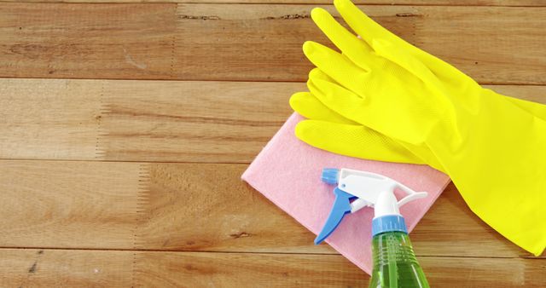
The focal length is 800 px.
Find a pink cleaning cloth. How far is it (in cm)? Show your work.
Location: (317, 197)
Endpoints: (249, 166), (423, 214)
Size in the image = √((423 - 249)² + (214 - 166)²) = 180 px
Physical size ≈ 17.1 cm
Depth = focal length · physical size / size in the image = 800 · 17.1 / 180 = 76.0 cm
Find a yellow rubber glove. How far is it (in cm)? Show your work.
Location: (345, 131)
Endpoints: (290, 102), (440, 169)
Size in the image = √((440 - 290)² + (169 - 102)²) = 164 px
Physical size ≈ 15.6 cm
Depth = focal length · physical size / size in the image = 800 · 15.6 / 164 = 76.1 cm
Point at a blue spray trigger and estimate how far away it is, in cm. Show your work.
Location: (335, 214)
Endpoints: (318, 244), (347, 192)
Size in the image = √((347 - 318)² + (244 - 192)²) = 60 px
Physical size ≈ 5.4 cm
Depth = focal length · physical size / size in the image = 800 · 5.4 / 60 = 72.0 cm
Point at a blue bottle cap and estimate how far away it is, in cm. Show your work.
Location: (388, 224)
Endpoints: (372, 226), (405, 222)
Size in the image = √((405 - 372)² + (226 - 222)²) = 33 px
Physical size ≈ 2.9 cm
Depth = focal length · physical size / size in the image = 800 · 2.9 / 33 = 70.3 cm
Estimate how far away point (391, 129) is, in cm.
74.2
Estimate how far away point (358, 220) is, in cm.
75.2
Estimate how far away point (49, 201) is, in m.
0.776
